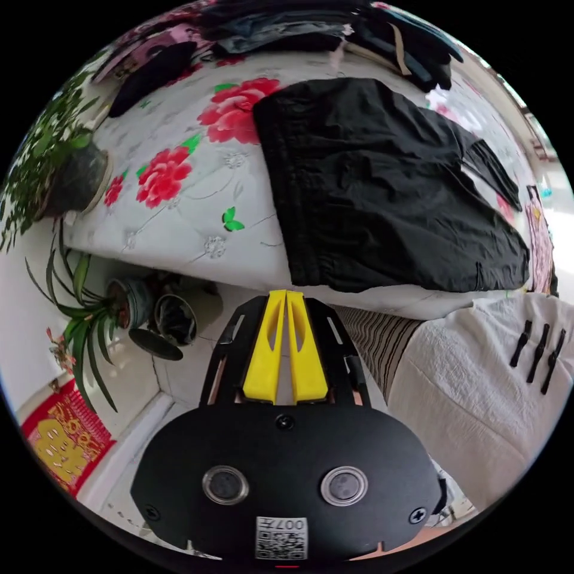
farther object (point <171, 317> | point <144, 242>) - Point <171, 317>
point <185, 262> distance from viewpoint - 29.8 cm
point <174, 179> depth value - 26.2 cm
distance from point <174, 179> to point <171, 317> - 103.2 cm
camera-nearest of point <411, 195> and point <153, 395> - Point <411, 195>
